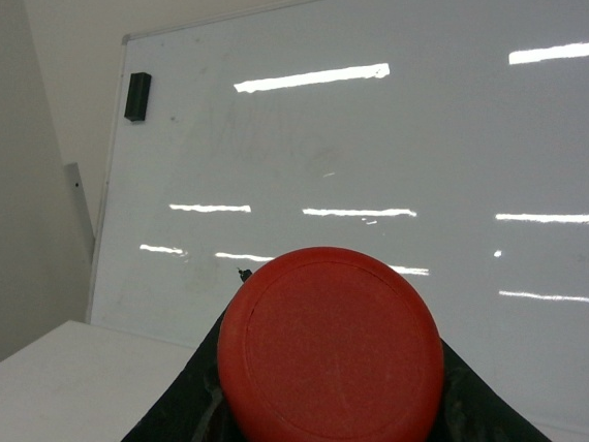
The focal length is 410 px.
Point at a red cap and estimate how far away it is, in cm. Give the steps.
Pixel: (331, 353)
Opposite edges: (218, 344), (440, 344)
Apparent span = 440 - 218 = 222 px
Physical span: about 3.8 cm
Distance = focal length * physical span / apparent span = 410 * 3.8 / 222 = 7.0 cm
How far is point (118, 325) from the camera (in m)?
1.015
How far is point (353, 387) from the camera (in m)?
0.064
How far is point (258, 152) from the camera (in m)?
0.905
